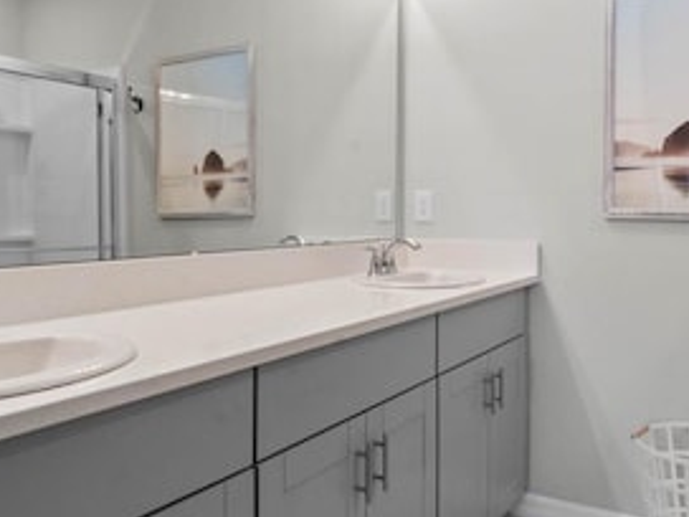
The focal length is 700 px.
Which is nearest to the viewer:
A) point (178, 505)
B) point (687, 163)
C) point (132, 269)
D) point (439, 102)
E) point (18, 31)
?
point (178, 505)

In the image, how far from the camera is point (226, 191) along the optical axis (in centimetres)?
194

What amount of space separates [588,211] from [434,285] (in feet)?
1.97

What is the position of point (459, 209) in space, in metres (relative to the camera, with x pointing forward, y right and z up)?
(2.53, 0.42, 0.19)

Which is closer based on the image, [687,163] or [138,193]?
[138,193]

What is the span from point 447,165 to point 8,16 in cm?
156

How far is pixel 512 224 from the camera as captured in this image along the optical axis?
7.94 ft

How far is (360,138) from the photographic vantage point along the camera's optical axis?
2.45 m

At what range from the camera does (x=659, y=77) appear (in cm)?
212

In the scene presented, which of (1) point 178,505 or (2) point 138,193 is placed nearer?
(1) point 178,505

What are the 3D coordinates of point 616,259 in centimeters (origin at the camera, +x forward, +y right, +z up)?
(224, 88, 0)

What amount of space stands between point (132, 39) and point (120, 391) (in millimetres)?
990

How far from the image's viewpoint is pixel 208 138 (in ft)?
6.07

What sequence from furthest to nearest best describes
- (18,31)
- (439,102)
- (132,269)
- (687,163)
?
(439,102)
(687,163)
(132,269)
(18,31)

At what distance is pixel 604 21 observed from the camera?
219 centimetres

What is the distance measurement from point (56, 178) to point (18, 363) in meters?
0.45

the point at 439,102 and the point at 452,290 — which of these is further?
the point at 439,102

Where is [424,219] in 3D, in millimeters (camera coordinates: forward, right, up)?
(2603, 301, 155)

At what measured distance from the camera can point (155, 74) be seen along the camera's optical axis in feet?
5.52

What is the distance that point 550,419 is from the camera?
2.40 metres

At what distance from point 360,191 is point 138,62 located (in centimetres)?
102

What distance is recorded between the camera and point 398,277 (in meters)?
2.38

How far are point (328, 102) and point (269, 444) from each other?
1.37 metres
